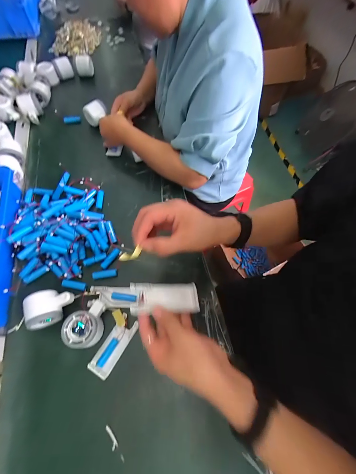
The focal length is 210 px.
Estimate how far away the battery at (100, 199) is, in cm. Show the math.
Endpoints: (101, 189), (98, 209)
Physical size ≈ 4.8 cm
Size in pixels = √((101 − 98)² + (209 − 189)²) = 20 px
Depth = focal length × physical size / size in pixels = 210 × 4.8 / 20 = 50.4 cm
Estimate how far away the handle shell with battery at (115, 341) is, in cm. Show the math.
Endpoints: (127, 315), (92, 372)
Physical size ≈ 12.1 cm
Size in pixels = √((127 − 92)² + (372 − 315)²) = 67 px
Depth = focal length × physical size / size in pixels = 210 × 12.1 / 67 = 37.9 cm
